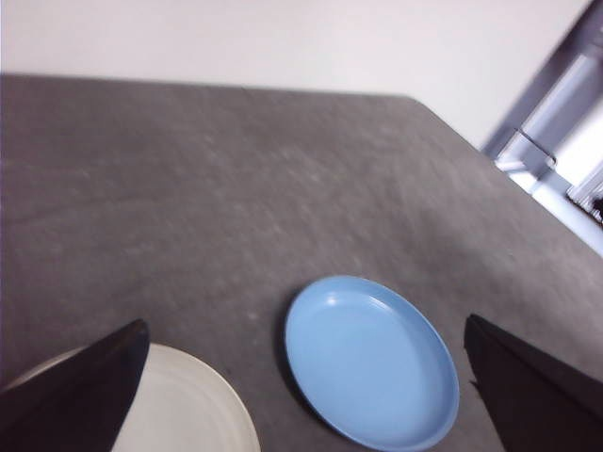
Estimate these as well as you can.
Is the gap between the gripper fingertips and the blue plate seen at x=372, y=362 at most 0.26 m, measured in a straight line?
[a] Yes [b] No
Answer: [b] No
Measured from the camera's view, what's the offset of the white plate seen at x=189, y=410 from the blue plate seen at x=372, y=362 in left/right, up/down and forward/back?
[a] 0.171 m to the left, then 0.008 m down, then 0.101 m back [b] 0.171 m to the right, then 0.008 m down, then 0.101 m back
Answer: [a] 0.171 m to the left, then 0.008 m down, then 0.101 m back
